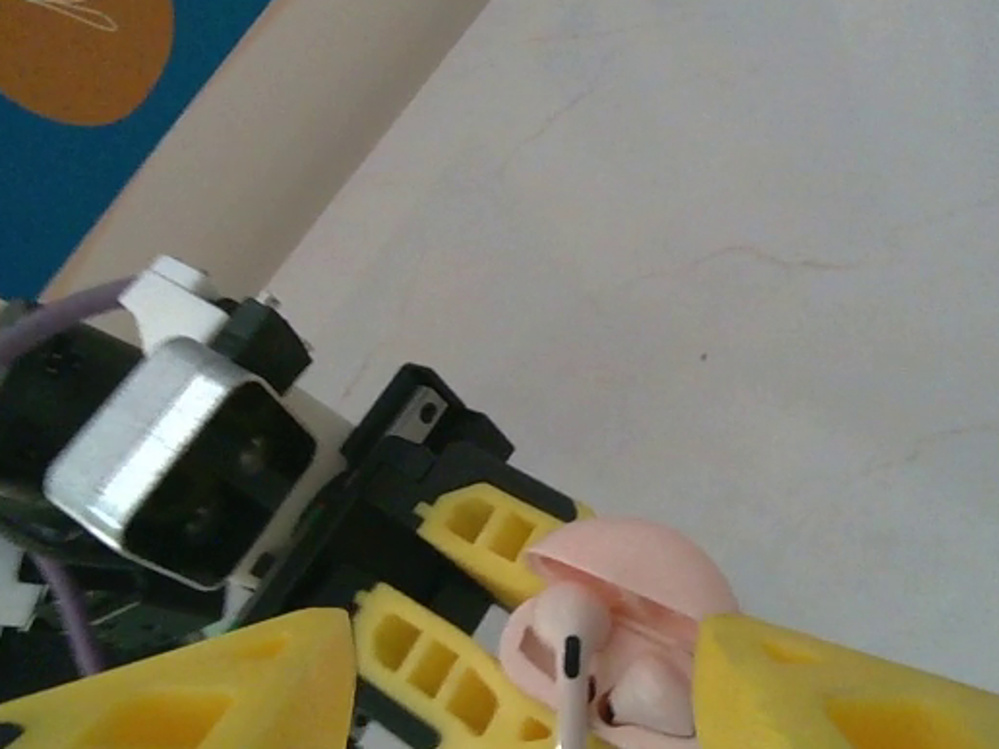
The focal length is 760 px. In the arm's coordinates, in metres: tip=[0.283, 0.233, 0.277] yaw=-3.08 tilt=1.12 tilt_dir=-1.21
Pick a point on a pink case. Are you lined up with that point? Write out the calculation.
Pink case: at (661, 585)
Going straight down, the gripper lands at: (693, 711)
Offset right in the picture ≈ -0.001 m
Offset up in the picture ≈ 0.020 m
Picture right, in the arm's axes = (cos(yaw), sin(yaw)) = (cos(-3.08), sin(-3.08)) = (-0.998, -0.062)
Picture up, in the arm's axes = (-sin(yaw), cos(yaw)) = (0.062, -0.998)
Move = offset right × picture right + offset up × picture up = -0.001 × (-0.998, -0.062) + 0.020 × (0.062, -0.998) = (0.002, -0.020) m
Goal = tip + move = (0.283, 0.233) + (0.002, -0.020) = (0.285, 0.213) m
Distance to move = √(0.002² + (-0.020)²) = 0.02010 m
Lined up (within 0.02 m)? 0.02010 ≥ 0.02, so no
